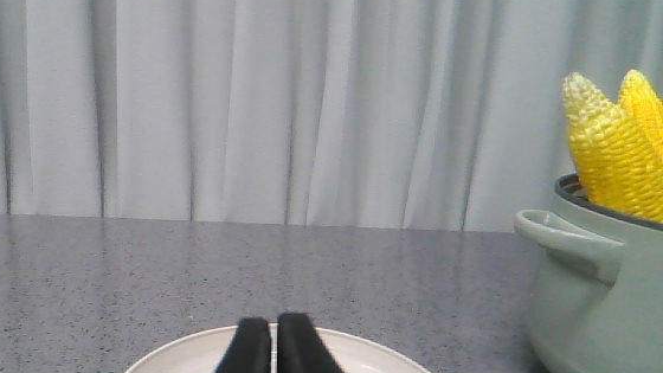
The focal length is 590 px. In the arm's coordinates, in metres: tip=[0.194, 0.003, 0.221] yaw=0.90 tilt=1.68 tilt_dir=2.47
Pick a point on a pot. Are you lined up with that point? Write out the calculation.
Pot: pixel (605, 314)
Going straight down, the gripper lands: below the image
Gap right in the image ~ 0.198 m
Gap up in the image ~ 0.198 m
Image right, in the arm's axes = (cos(yaw), sin(yaw)) = (cos(0.90), sin(0.90)) = (0.622, 0.783)
Image up, in the arm's axes = (-sin(yaw), cos(yaw)) = (-0.783, 0.622)
Move = gap right * image right + gap up * image up = 0.198 * (0.622, 0.783) + 0.198 * (-0.783, 0.622) = (-0.032, 0.278) m
Target = tip + move = (0.194, 0.003) + (-0.032, 0.278) = (0.162, 0.281) m
Distance to move = sqrt((-0.032)**2 + 0.278**2) = 0.280 m
Lined up (within 0.02 m)? 0.280 >= 0.02, so no
